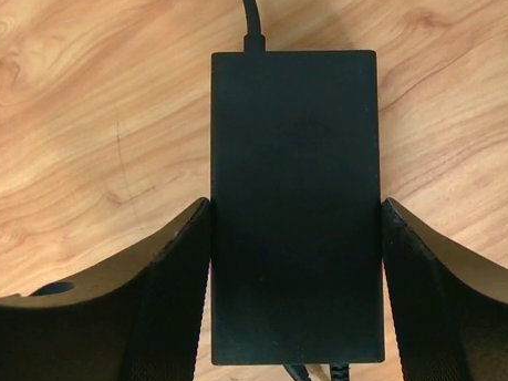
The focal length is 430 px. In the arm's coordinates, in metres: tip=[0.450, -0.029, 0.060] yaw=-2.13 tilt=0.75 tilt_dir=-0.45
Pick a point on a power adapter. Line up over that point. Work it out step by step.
Power adapter: pixel (296, 143)
Where the gripper would land: (298, 211)
Offset right in the image ≈ 0.000 m
Offset up in the image ≈ 0.025 m
Image right, in the arm's axes = (cos(yaw), sin(yaw)) = (cos(-2.13), sin(-2.13)) = (-0.531, -0.848)
Image up, in the arm's axes = (-sin(yaw), cos(yaw)) = (0.848, -0.531)
Move = offset right * image right + offset up * image up = 0.000 * (-0.531, -0.848) + 0.025 * (0.848, -0.531) = (0.021, -0.013) m
Target = tip + move = (0.450, -0.029) + (0.021, -0.013) = (0.471, -0.042) m
Distance to move = sqrt(0.021^2 + (-0.013)^2) = 0.025 m
Lined up before the move (within 0.02 m)? 0.025 >= 0.02, so no
